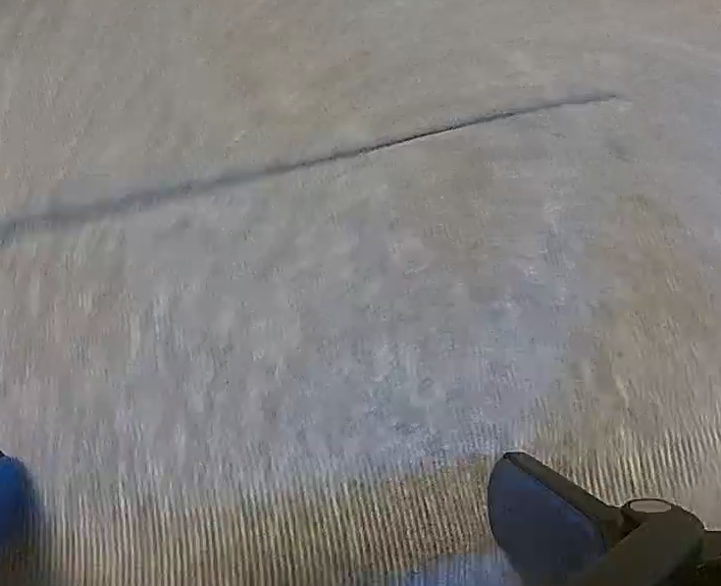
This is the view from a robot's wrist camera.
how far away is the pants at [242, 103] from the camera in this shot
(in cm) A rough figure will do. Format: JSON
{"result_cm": 19}
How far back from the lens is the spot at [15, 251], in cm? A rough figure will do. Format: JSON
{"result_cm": 17}
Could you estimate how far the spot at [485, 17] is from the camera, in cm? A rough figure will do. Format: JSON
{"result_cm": 21}
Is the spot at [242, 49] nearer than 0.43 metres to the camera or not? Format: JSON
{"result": true}
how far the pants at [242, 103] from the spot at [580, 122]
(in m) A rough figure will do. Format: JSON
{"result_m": 0.09}
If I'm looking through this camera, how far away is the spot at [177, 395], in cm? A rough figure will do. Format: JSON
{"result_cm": 16}
